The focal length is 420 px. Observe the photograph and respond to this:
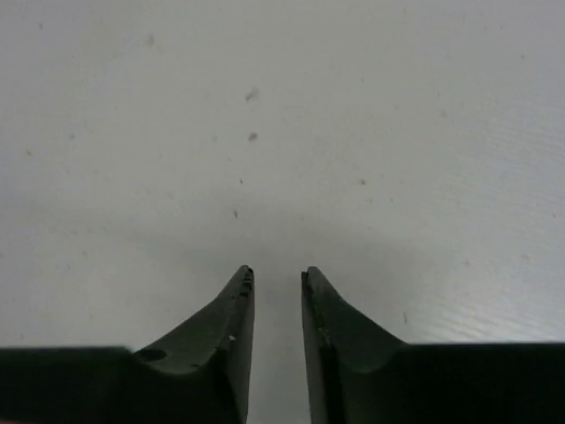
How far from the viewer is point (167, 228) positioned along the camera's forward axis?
0.249m

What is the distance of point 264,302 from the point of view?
225 mm

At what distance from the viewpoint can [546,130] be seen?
0.210m

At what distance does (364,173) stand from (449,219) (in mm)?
49

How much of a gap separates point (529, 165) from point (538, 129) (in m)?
0.020

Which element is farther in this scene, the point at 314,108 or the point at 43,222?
the point at 43,222

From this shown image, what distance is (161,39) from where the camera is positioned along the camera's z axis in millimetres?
281

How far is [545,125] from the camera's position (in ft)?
0.693

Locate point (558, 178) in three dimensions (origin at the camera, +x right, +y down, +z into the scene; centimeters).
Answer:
(13.5, -1.6, 20.4)

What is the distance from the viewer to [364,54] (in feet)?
0.799

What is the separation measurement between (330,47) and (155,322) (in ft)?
0.620

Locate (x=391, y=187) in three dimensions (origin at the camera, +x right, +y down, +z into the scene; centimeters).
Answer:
(5.8, -1.3, 22.3)

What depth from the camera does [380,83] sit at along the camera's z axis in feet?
0.778

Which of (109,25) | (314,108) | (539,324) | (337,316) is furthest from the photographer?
(109,25)

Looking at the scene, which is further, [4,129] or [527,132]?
[4,129]

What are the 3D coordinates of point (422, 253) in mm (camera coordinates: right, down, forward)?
(70, 21, 212)

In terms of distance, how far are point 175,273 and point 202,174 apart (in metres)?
0.060

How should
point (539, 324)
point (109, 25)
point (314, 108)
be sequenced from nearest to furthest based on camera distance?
point (539, 324)
point (314, 108)
point (109, 25)

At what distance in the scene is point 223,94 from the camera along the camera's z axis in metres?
0.260

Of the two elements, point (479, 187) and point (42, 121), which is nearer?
point (479, 187)

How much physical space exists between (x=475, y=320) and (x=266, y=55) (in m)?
0.189

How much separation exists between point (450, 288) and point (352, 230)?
56mm

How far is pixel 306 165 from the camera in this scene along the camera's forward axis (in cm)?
23.7
